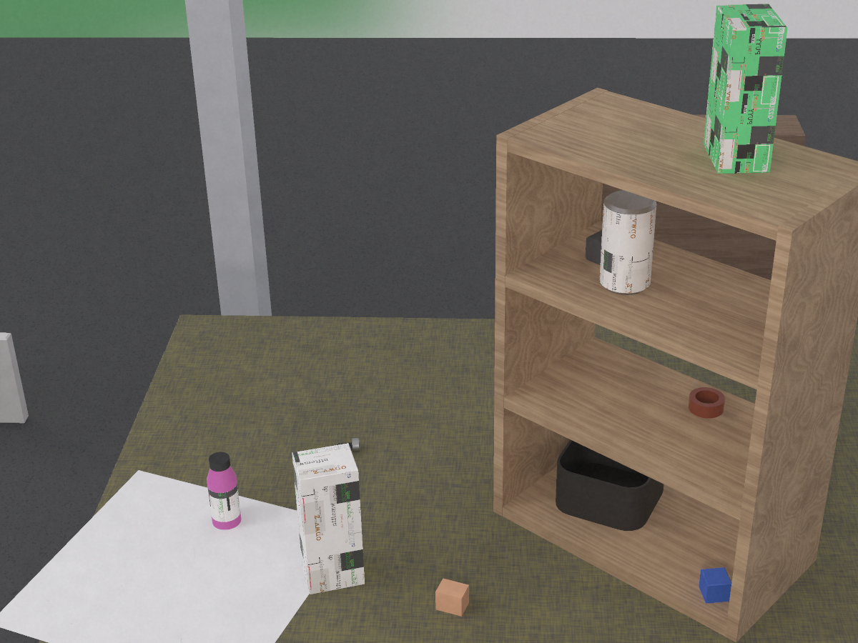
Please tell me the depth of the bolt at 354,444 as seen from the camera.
~2.09 metres.
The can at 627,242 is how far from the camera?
~1.66 metres.
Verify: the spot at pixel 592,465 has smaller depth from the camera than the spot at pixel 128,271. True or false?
True.
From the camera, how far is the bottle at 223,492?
~1.91 metres.
